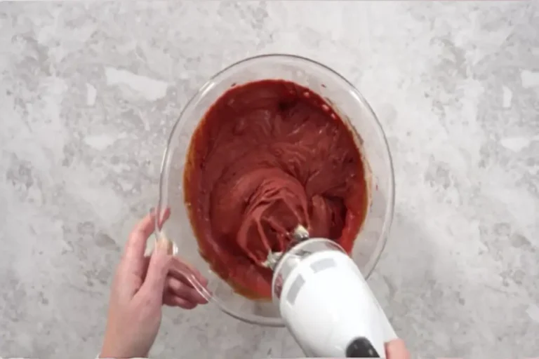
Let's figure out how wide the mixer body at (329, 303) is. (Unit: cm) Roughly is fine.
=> Approximately 8 cm.
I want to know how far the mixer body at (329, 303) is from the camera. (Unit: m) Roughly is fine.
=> Approximately 0.68 m.
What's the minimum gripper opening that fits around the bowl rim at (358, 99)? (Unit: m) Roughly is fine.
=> Approximately 0.26 m.
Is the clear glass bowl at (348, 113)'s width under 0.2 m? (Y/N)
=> N.
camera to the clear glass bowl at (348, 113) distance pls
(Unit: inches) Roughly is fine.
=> Approximately 35 in.
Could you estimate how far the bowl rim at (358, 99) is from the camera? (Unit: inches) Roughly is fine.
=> Approximately 34 in.
